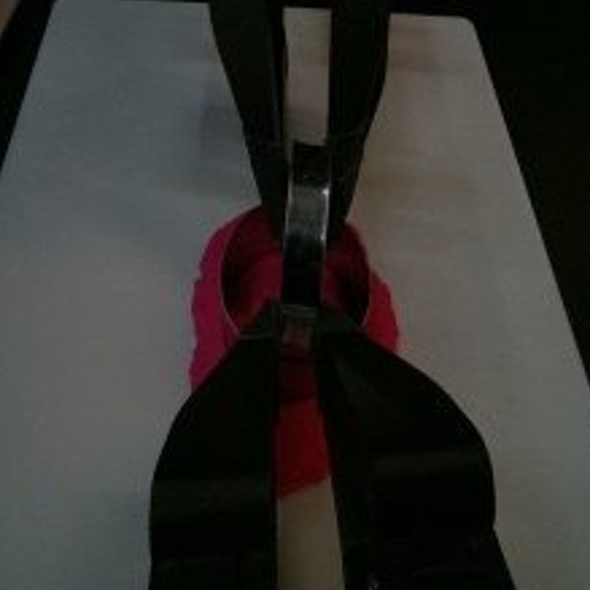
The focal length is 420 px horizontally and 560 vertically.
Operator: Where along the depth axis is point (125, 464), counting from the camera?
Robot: 14.0 cm
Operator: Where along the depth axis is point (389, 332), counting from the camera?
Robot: 15.6 cm
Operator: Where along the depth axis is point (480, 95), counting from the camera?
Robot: 21.0 cm
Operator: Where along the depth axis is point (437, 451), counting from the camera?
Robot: 7.7 cm
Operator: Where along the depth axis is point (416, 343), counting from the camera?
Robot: 16.4 cm
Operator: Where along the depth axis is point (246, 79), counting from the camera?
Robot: 14.1 cm
